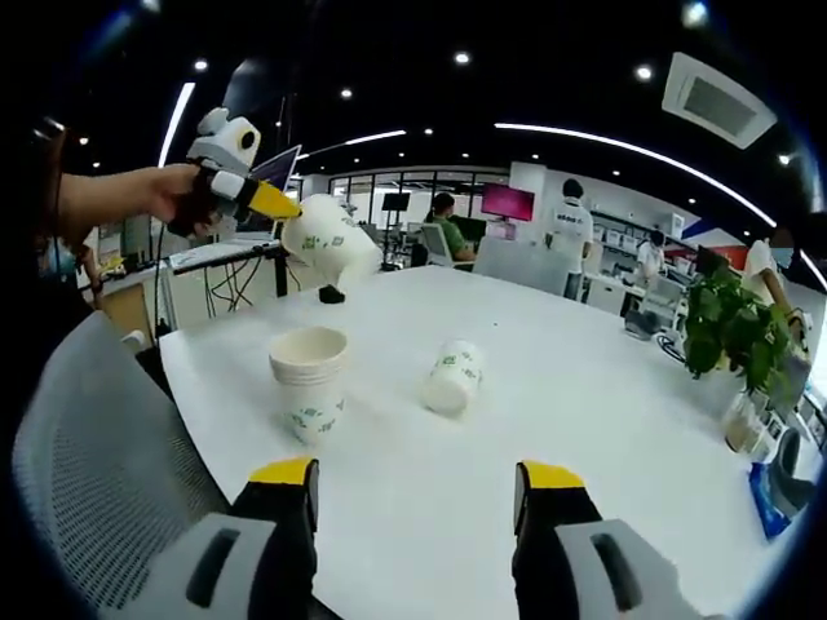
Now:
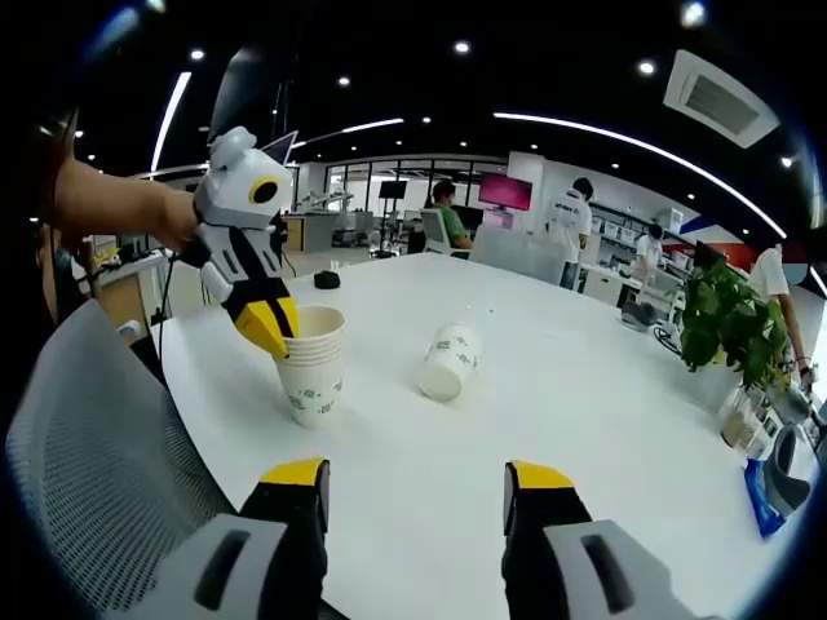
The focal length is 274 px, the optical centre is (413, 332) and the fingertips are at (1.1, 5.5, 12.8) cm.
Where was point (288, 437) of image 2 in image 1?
[290, 452]
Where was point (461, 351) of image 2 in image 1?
[467, 366]
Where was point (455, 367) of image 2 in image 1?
[460, 382]
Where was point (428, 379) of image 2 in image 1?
[433, 394]
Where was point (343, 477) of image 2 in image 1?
[344, 492]
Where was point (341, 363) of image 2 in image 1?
[343, 382]
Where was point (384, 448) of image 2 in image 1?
[387, 463]
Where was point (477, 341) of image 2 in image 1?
[482, 355]
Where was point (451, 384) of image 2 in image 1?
[456, 398]
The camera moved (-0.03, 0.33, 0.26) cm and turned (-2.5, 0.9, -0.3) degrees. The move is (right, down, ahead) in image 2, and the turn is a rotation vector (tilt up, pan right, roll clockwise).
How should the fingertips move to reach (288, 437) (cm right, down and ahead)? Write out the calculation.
In image 1: (290, 452)
Lens distortion: too large to triangulate
Depth ≈ 23.9 cm
Right of the camera ≈ -12.5 cm
Down from the camera ≈ 10.5 cm
Offset = (right, down, depth) - fingertips = (-12.5, 10.5, 23.9) - (1.1, 5.5, 12.8) = (-13.6, 5.0, 11.1) cm
Would the fingertips close on that exact spot? no
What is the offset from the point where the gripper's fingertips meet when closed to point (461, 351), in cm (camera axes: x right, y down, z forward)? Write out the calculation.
In image 1: (467, 366)
Lens distortion: small
Corrected for the turn = (467, 366) rotated by (2.5, -0.9, 0.3) degrees = (462, 354)
Parallax in y = 354 - 351 = 3 px, too small to triangulate
Depth ≈ 31.7 cm
Right of the camera ≈ 5.7 cm
Down from the camera ≈ 2.3 cm
Offset = (right, down, depth) - fingertips = (5.7, 2.3, 31.7) - (1.1, 5.5, 12.8) = (4.6, -3.2, 18.9) cm
Would the fingertips close on that exact spot? no
